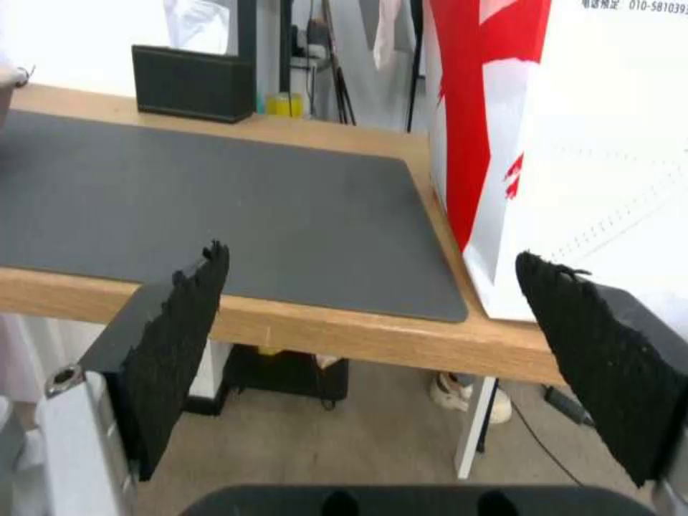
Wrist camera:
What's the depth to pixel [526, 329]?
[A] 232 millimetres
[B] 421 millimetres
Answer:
A
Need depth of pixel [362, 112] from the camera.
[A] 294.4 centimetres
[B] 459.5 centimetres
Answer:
A
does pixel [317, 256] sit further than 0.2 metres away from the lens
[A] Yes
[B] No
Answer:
A
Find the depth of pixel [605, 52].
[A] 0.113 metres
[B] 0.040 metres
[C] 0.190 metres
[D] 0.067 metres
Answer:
C
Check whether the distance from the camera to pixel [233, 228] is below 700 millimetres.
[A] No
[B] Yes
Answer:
B
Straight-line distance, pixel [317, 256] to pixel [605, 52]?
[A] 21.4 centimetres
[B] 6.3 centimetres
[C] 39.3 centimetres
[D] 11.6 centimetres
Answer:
A
